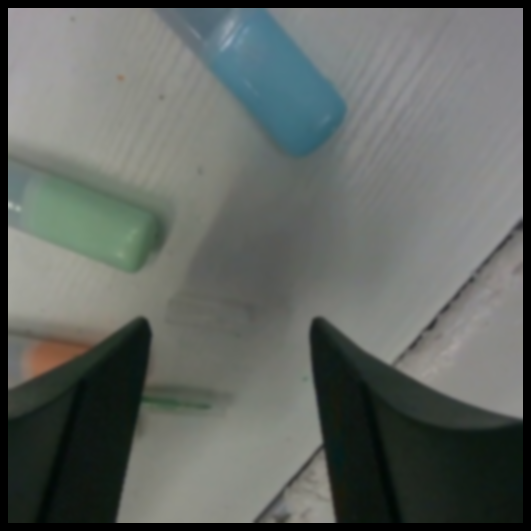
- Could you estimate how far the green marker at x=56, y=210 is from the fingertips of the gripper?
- The green marker at x=56, y=210 is located 2.9 inches from the end effector's fingertips.
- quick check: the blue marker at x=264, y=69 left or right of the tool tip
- The side of the gripper that the blue marker at x=264, y=69 is on is the right.
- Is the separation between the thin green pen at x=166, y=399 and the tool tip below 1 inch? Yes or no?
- No.
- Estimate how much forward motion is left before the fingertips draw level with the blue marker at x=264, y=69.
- The axial distance from the jaws to the blue marker at x=264, y=69 is 1.9 inches.
